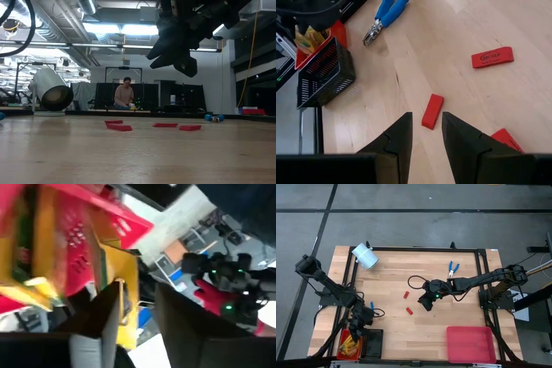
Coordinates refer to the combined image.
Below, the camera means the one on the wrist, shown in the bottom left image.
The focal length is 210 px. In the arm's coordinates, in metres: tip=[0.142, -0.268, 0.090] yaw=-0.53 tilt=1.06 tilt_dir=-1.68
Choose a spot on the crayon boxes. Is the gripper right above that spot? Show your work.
Crayon boxes: pixel (29, 246)
Spot straight below the gripper: (116, 265)
Gap right in the image ≈ -0.030 m
Gap up in the image ≈ 0.009 m
Image right, in the arm's axes = (cos(yaw), sin(yaw)) = (cos(-0.53), sin(-0.53)) = (0.863, -0.506)
Image up, in the arm's axes = (-sin(yaw), cos(yaw)) = (0.506, 0.863)
Move = gap right * image right + gap up * image up = -0.030 * (0.863, -0.506) + 0.009 * (0.506, 0.863) = (-0.021, 0.023) m
Goal = tip + move = (0.142, -0.268) + (-0.021, 0.023) = (0.121, -0.245) m
Distance to move = sqrt((-0.021)^2 + 0.023^2) = 0.031 m
Lined up (within 0.02 m)? 0.031 >= 0.02, so no
